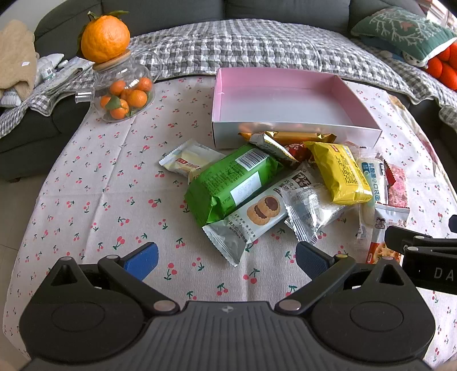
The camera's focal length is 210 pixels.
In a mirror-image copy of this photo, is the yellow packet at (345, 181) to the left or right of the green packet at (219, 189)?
left

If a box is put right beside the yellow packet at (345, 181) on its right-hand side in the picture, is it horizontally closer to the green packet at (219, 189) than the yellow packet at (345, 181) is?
no

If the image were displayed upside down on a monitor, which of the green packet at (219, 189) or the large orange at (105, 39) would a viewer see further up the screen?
the green packet

